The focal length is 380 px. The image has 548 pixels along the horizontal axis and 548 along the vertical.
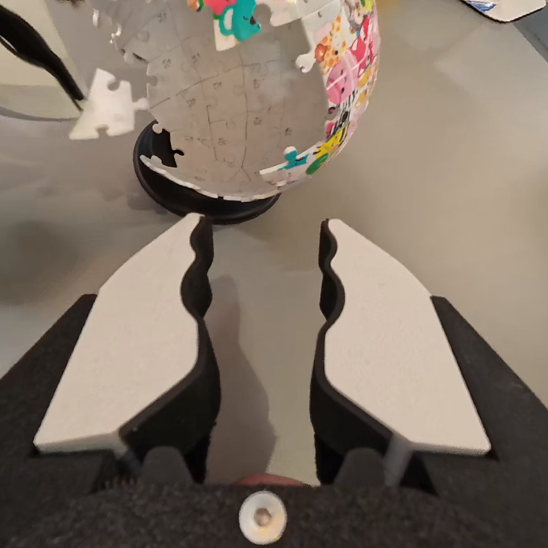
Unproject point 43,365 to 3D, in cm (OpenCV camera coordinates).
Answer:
(-4.4, 1.7, 7.3)

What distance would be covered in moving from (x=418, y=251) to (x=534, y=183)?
152 mm

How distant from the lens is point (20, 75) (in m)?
0.128

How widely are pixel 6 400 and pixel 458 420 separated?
7.8 cm

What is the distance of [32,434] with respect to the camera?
63 millimetres

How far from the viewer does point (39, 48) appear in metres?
0.136

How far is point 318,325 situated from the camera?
0.200 meters

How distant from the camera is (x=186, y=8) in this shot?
0.376 feet

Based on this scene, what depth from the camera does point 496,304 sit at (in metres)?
0.239

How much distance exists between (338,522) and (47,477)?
4.2cm

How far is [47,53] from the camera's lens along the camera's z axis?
13.7 centimetres

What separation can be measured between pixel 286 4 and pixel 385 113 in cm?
21.3

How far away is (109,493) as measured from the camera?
2.07 inches

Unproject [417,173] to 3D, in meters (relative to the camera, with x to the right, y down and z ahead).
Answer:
(0.105, -0.075, 0.279)

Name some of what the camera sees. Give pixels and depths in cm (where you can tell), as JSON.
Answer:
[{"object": "ball", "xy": [240, 29], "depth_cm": 11.5}, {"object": "black ring stand", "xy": [192, 203]}]
